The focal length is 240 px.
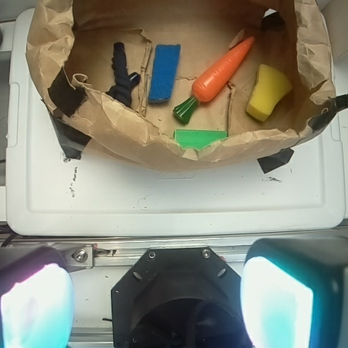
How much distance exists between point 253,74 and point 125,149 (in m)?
0.205

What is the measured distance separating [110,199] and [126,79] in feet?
0.449

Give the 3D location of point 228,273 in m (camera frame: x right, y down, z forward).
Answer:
(0.055, 0.100, 0.243)

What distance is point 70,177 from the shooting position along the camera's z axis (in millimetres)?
269

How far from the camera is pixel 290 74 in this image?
0.274 metres

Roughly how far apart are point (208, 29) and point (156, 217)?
0.782ft

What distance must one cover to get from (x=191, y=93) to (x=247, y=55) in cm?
8.6

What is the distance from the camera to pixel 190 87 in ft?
0.954

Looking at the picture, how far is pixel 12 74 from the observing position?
0.271 meters

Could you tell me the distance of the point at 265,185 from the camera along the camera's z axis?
285 millimetres

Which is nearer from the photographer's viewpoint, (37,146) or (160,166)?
(160,166)

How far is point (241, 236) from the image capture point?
0.914 ft

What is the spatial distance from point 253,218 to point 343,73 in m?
0.220

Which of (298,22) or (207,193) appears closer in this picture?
(298,22)

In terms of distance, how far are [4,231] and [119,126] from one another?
0.723 feet

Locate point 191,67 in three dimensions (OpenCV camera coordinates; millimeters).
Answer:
(22, -129, 292)

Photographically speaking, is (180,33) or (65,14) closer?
(65,14)

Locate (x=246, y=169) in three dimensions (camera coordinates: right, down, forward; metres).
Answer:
(0.084, -0.005, 0.285)

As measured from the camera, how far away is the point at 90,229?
0.265 metres

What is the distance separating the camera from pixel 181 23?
29.2 cm

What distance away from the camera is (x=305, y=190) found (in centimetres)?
28.8
